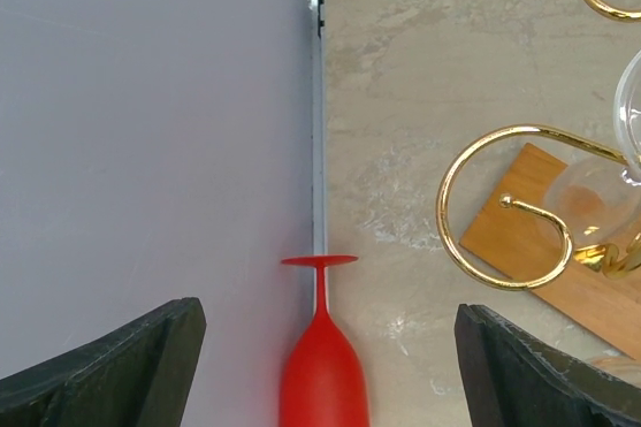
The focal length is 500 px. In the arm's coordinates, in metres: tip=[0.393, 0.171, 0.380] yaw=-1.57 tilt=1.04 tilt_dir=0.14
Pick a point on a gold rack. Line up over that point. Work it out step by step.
Gold rack: pixel (603, 256)
Spot straight below the gripper: (423, 305)
Offset right in the picture ≈ 0.166 m
Offset up in the picture ≈ 0.045 m
Picture right, in the arm's axes = (cos(yaw), sin(yaw)) = (cos(-1.57), sin(-1.57)) = (0.001, -1.000)
Picture up, in the arm's axes = (-sin(yaw), cos(yaw)) = (1.000, 0.001)
Move = offset right × picture right + offset up × picture up = 0.166 × (0.001, -1.000) + 0.045 × (1.000, 0.001) = (0.045, -0.166) m
Target = tip + move = (0.393, 0.171) + (0.045, -0.166) = (0.438, 0.005) m
Length of the move = √(0.045² + (-0.166)²) = 0.172 m
Lined up before the move (within 0.02 m)? 0.172 ≥ 0.02, so no
